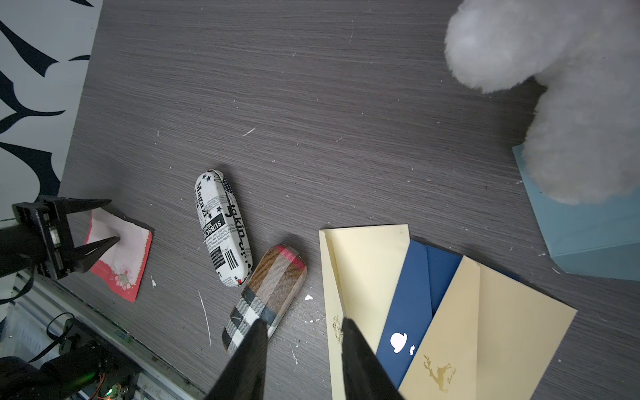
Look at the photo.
Suppose a fan blew on the pale yellow envelope at pixel (498, 327) from the side that faces the centre of the picture. Which way would it get pushed, right or left?
Right

Suppose a camera move to centre the blue envelope at pixel (430, 265) is too small. Which side of centre will the blue envelope at pixel (430, 265) still be on, right or left?
Right

Starting at the plush toy in the picture, which direction, right or left, leads horizontally to the blue envelope at pixel (430, 265)?
Left

To make the blue envelope at pixel (430, 265) as far from the camera as the plush toy, which way would the blue envelope at pixel (430, 265) need to move, toward the camera or away from the camera?
Toward the camera

Under the convention that brightness falls off with distance from the lens in a depth image, which object shows up more brightly, the blue envelope at pixel (430, 265) or the plush toy?
The plush toy

Suppose the picture is shown in a mirror. Does the pale yellow envelope at pixel (498, 327) then appear on the right?
No

